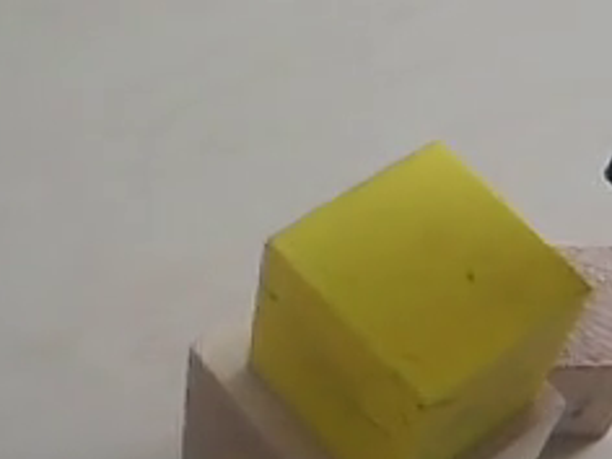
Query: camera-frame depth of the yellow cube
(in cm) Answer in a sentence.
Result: Measured from the camera, the yellow cube is 30.9 cm away.
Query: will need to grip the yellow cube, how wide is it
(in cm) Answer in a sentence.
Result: The yellow cube has a width of 8.1 cm.
